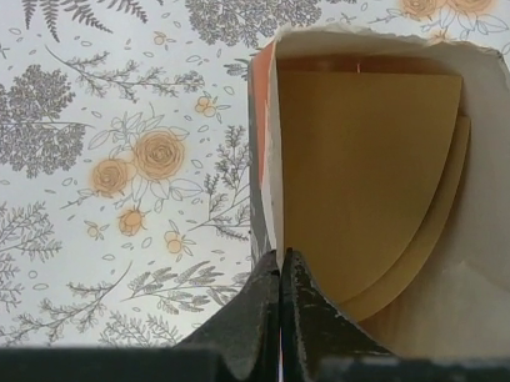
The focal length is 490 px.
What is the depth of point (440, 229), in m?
0.182
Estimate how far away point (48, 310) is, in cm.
36.5
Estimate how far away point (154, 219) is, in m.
0.372
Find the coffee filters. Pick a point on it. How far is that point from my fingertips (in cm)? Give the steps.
Where the fingertips would meet: pixel (282, 266), depth ≈ 14.9 cm
Coffee filters: pixel (369, 175), depth ≈ 17.9 cm
Ahead = object depth − fingertip depth = 17.9 − 14.9 = 3.0 cm
Right of the fingertips ≈ 3.1 cm
Down from the fingertips ≈ -2.9 cm
Distance = √(ahead² + right² + down²) = √(3.0² + 3.1² + (-2.9)²) = 5.2 cm
